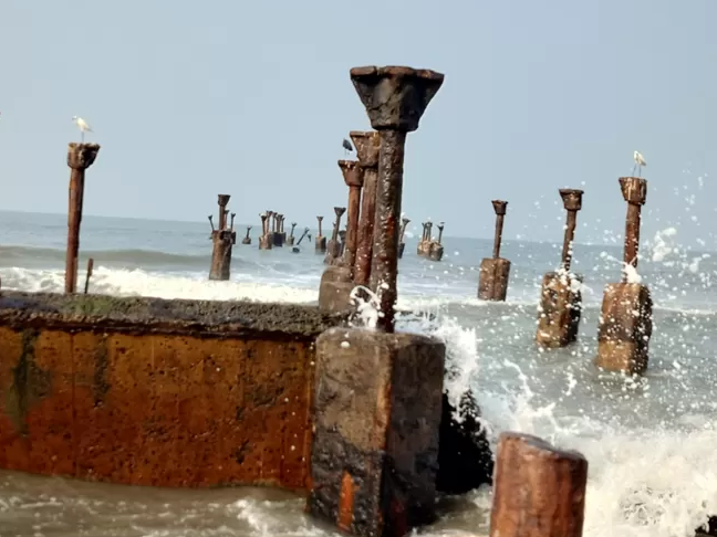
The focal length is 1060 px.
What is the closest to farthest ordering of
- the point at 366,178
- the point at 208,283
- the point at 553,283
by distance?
the point at 366,178 < the point at 553,283 < the point at 208,283

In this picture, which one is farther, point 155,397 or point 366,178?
point 366,178

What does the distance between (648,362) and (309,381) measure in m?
10.7

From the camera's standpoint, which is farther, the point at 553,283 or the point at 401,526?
the point at 553,283

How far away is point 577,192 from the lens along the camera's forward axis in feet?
65.4

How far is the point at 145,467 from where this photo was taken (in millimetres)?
5479

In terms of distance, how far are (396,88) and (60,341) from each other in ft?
7.01

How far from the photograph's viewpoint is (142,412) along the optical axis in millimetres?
5470

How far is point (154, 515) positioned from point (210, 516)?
0.88 feet

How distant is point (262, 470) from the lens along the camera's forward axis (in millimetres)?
5531

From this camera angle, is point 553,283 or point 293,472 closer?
point 293,472

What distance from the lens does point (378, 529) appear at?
4.87 m

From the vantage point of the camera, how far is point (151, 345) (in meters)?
5.42

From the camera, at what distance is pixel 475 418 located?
594cm

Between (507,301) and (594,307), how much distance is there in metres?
2.67

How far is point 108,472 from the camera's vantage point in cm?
547

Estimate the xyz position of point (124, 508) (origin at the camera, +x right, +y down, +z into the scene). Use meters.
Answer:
(-1.13, 1.17, 5.09)

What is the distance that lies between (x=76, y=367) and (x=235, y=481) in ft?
3.32

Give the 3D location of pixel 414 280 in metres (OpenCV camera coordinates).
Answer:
(2.05, 0.45, 39.23)

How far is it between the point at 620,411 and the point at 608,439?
3.85 m

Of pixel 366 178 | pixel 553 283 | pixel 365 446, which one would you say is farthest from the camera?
pixel 553 283

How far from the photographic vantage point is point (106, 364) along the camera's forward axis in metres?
5.42

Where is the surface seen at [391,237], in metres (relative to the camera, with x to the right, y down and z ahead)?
(0.16, -0.15, 5.23)
